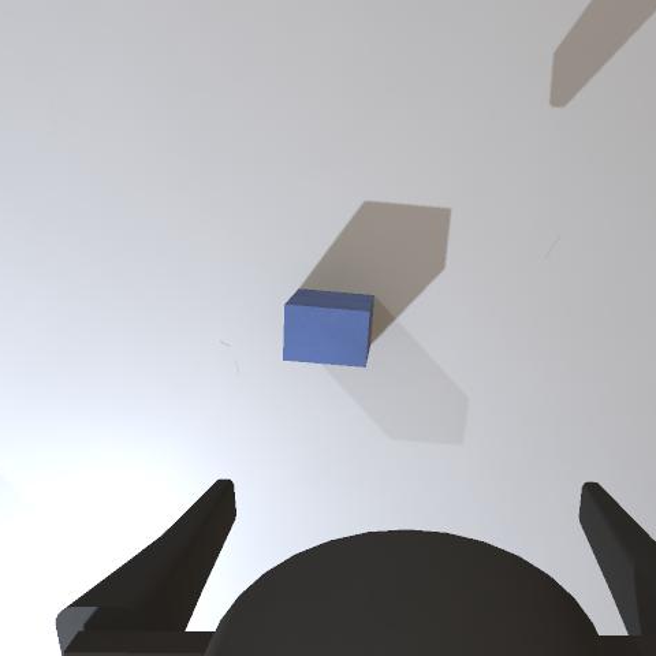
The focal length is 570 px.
Question: Approach-axis distance from fingertips to the block, please. In cm, please. No need to be exact. Return JSON.
Answer: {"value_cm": 6}

Question: Approach-axis distance from fingertips to the spot at pixel (588, 577), please. In cm, please. No need to be exact. Return JSON.
Answer: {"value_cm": 8}

Question: Approach-axis distance from fingertips to the spot at pixel (19, 604), please. In cm, please. No need to be exact. Return JSON.
Answer: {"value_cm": 8}

Question: Approach-axis distance from fingertips to the spot at pixel (513, 123), please. In cm, please. No need to be exact. Return JSON.
Answer: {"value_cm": 9}

Question: Is the gripper to the left of the block in the image? Return JSON.
Answer: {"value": false}

Question: can u tell if the spot at pixel (513, 123) is left or right of gripper
Return JSON.
Answer: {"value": "right"}

Question: Tell me how to nudge the arm so it's aiming right at the spot at pixel (19, 604). In cm, please. No need to be exact. Return JSON. Count right and down as positive.
Answer: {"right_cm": -19, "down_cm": 11}

Question: From the wrist camera view, is the spot at pixel (588, 577) on the gripper's left side? Return JSON.
Answer: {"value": false}

